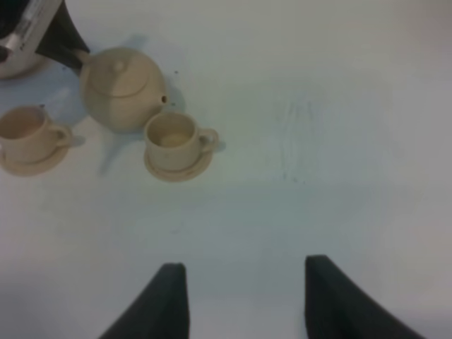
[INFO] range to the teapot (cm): 43.9
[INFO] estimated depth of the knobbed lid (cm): 43.5
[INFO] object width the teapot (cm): 8.7
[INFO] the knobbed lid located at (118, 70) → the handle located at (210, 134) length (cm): 11.5
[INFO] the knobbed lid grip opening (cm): 5.9
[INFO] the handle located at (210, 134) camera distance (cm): 46.2
